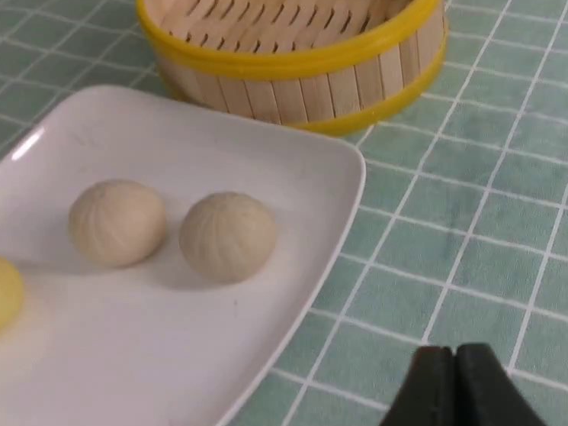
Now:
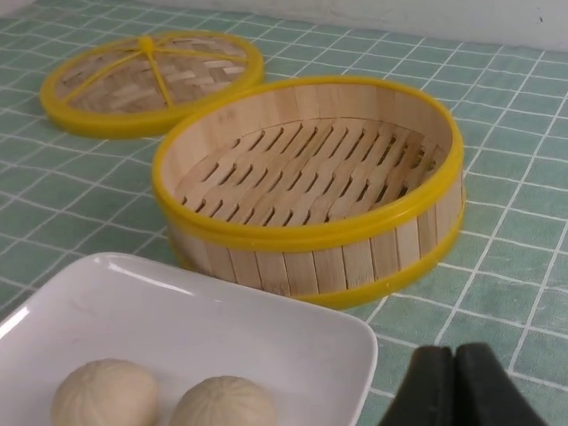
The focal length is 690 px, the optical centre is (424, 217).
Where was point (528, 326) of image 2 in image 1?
[506, 148]
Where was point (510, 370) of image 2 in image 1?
[488, 187]
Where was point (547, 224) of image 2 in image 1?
[527, 53]
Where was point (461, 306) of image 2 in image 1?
[443, 132]
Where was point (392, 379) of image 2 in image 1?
[379, 197]
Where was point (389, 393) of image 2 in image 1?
[378, 209]
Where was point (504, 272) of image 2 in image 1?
[484, 101]
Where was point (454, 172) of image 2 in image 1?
[435, 0]
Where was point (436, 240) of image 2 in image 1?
[419, 69]
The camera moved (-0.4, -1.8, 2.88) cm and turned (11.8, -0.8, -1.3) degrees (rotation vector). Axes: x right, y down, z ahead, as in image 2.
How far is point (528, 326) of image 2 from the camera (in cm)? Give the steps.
In image 1: (506, 148)
Lens distortion: small
Without the rotation = (506, 148) rotated by (-11.8, 0.8, 1.3) degrees = (516, 293)
Disparity in y = 293 - 326 = -33 px
Pixels from centre = 293 - 217 = 76 px
Depth = (focal length × move down - pixels from centre × move ahead) / disparity = (690 × (-1.8) - 76 × 2.88) / (-33) = (-1242 - 218.88) / (-33) = -1460.88 / (-33) = 44.3 cm
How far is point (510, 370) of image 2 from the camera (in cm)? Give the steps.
In image 1: (488, 187)
Lens distortion: small
Without the rotation = (488, 187) rotated by (-11.8, 0.8, 1.3) degrees = (498, 332)
Disparity in y = 332 - 370 = -38 px
Pixels from centre = 332 - 217 = 115 px
Depth = (focal length × move down - pixels from centre × move ahead) / disparity = (690 × (-1.8) - 115 × 2.88) / (-38) = (-1242 - 331.2) / (-38) = -1573.2 / (-38) = 41.4 cm
